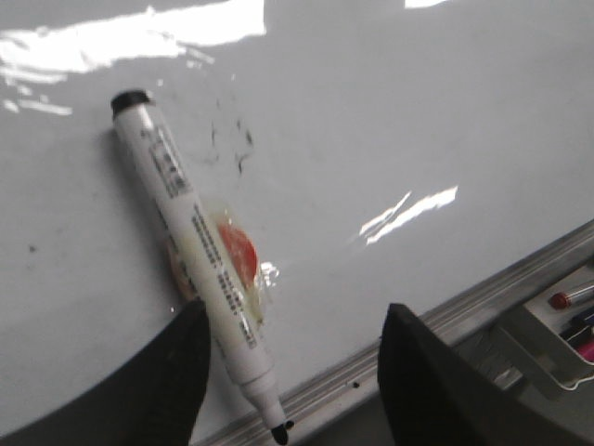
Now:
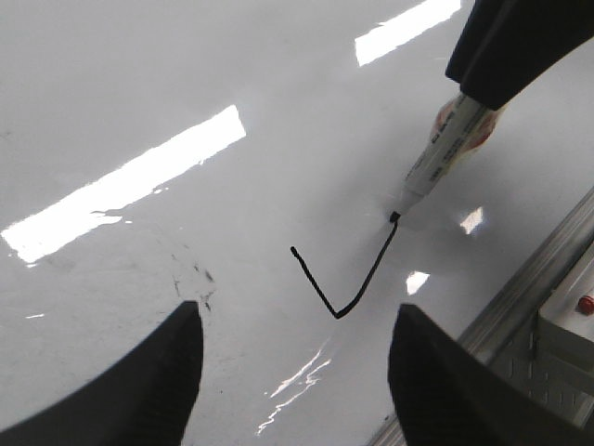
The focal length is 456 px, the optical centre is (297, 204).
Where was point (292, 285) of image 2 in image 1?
[328, 178]
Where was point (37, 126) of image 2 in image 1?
out of view
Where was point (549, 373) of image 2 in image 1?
[497, 347]
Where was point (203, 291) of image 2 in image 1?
[239, 151]
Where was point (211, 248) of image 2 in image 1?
[258, 110]
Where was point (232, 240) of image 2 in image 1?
[281, 109]
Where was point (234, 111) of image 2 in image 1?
out of view
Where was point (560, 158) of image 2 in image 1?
out of view
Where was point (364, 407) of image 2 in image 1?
[361, 316]
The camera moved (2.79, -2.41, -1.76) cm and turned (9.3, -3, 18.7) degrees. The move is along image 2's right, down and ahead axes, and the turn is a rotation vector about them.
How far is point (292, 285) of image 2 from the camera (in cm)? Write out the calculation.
In image 1: (328, 178)
Lens distortion: small
Without the rotation = (328, 178) rotated by (-9.3, 3, -18.7) degrees = (354, 238)
Parallax in x = 354 - 292 = 62 px
Pixels from centre = 354 - 297 = 57 px
Depth = (focal length * move right - pixels from centre * move ahead) / parallax = (456 * 2.79 - 57 * (-1.76)) / 62 = (1272.24 - (-100.32)) / 62 = 1372.56 / 62 = 22.1 cm
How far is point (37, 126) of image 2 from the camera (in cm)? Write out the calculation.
In image 1: out of view, so can't triangulate
Depth ≈ 21.8 cm
